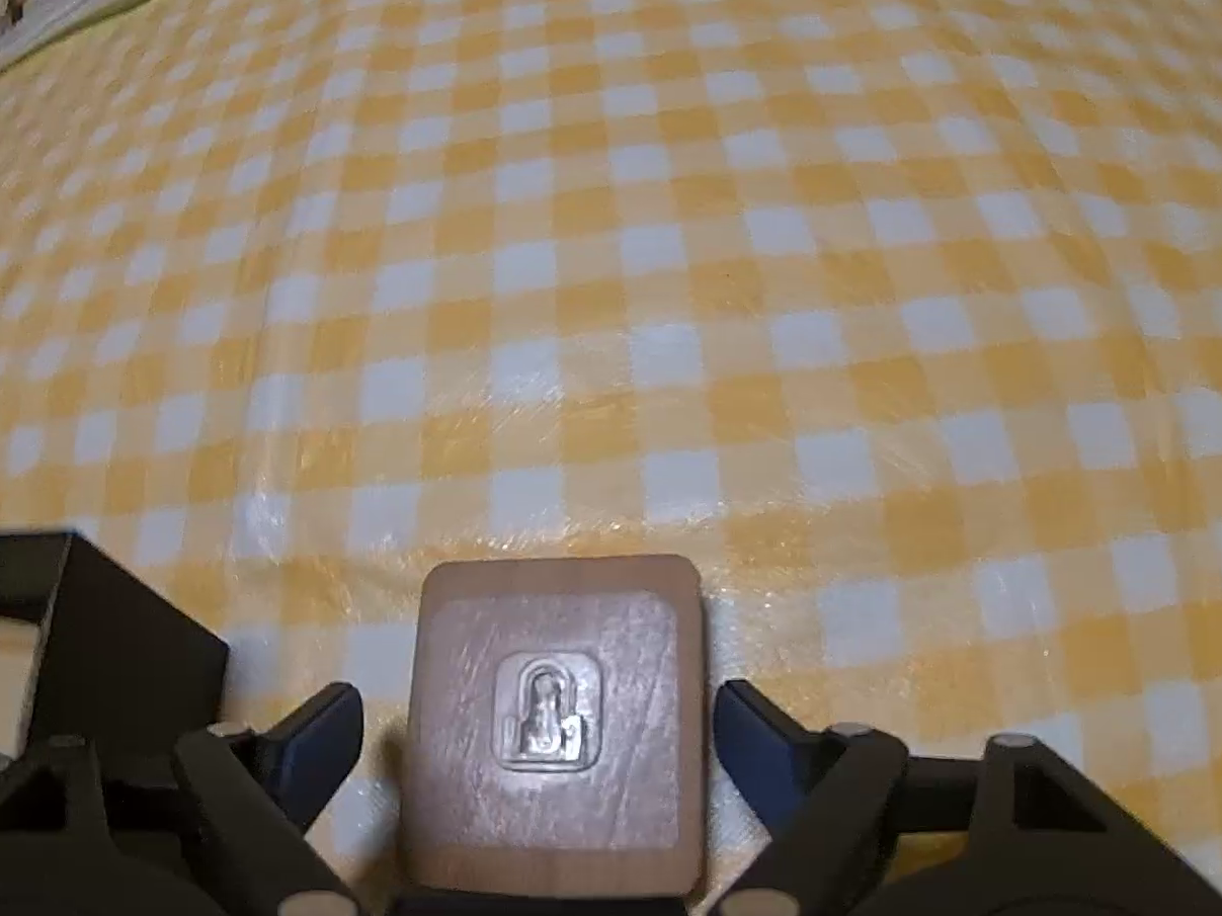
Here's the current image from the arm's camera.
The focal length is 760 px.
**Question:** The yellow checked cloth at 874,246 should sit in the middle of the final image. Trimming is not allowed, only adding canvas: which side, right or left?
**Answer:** right

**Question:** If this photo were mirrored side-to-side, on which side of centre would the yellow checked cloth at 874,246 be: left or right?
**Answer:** left

